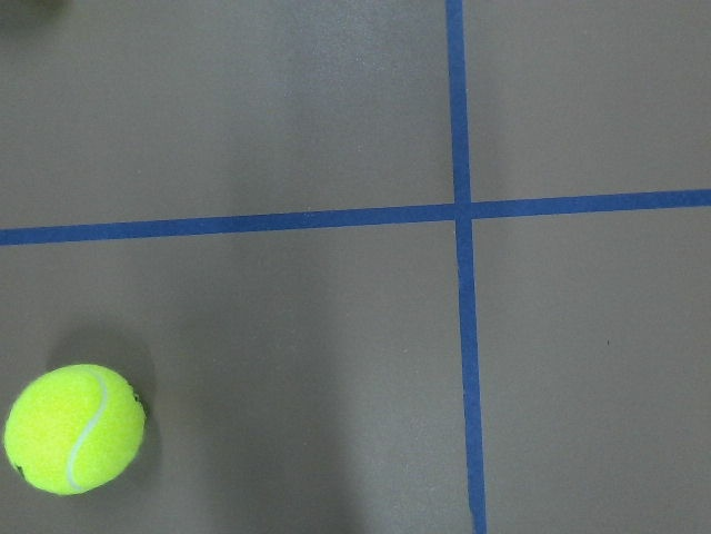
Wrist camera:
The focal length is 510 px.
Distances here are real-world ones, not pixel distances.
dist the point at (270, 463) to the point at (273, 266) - 12.3 cm
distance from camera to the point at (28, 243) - 32.1 cm
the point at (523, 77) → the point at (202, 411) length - 28.5 cm
